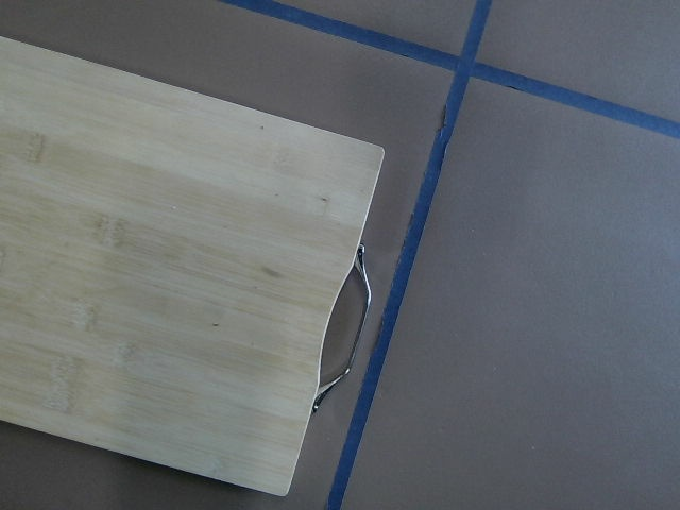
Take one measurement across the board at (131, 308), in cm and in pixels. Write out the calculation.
True size ≈ 24.0 cm
Edges: (93, 444), (193, 92)
Size in the image = √((193 − 93)² + (444 − 92)²) = 366 px
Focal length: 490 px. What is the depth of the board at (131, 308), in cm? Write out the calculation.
Distance from the camera = focal length × true size ÷ size in the image = 490 × 24.0 ÷ 366 = 32.1 cm
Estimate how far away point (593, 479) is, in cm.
34.2
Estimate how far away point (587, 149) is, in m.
0.34
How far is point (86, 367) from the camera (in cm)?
32.1
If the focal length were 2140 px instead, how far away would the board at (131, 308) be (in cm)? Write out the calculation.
Distance from the camera = focal length × true size ÷ size in the image = 2140 × 24.0 ÷ 366 = 140.3 cm
